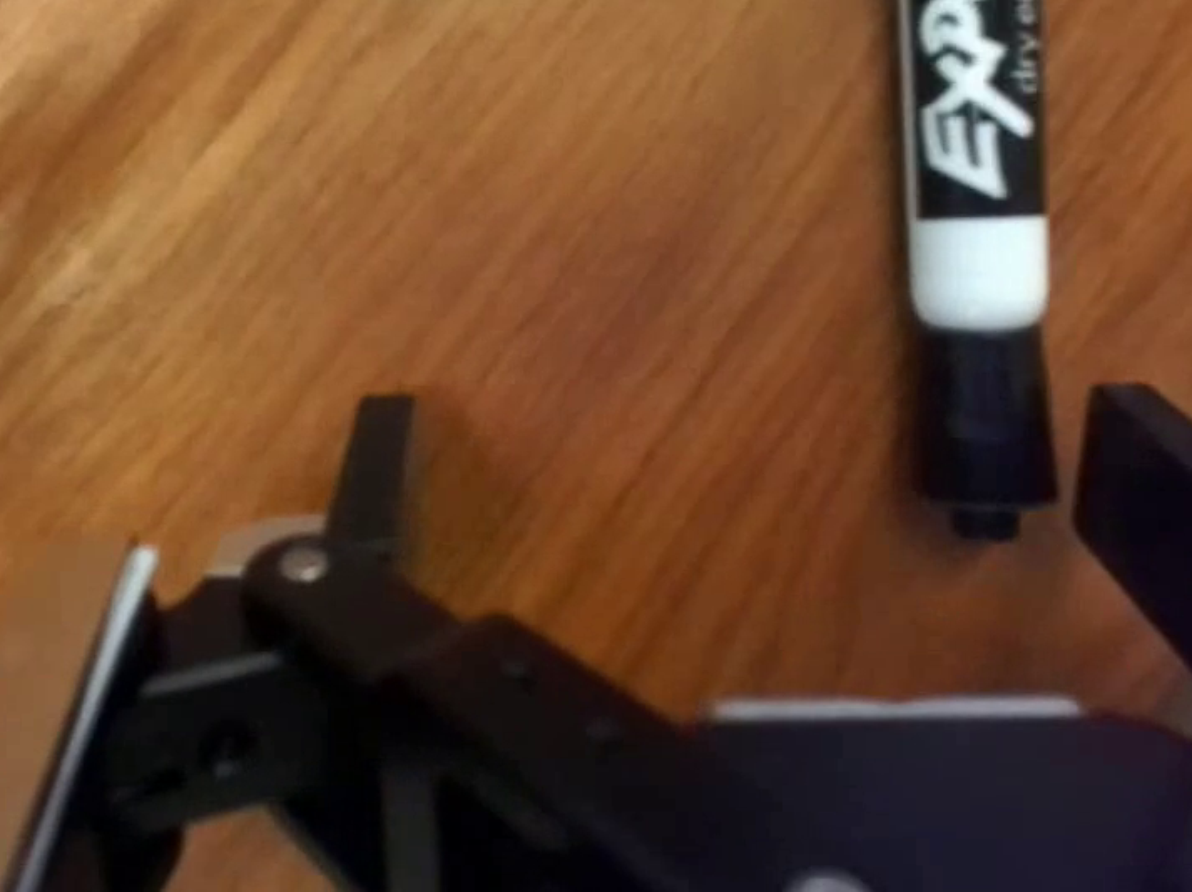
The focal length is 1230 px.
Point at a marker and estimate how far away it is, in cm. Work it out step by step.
Location: (983, 229)
Edges: (900, 115), (1042, 112)
Span in pixels = sqrt((1042 - 900)**2 + (115 - 112)**2) = 142 px
Physical span ~ 1.7 cm
Distance = focal length * physical span / span in pixels = 1230 * 1.7 / 142 = 14.7 cm
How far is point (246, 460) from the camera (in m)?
0.161
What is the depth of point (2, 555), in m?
0.159
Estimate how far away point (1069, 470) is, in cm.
17.0
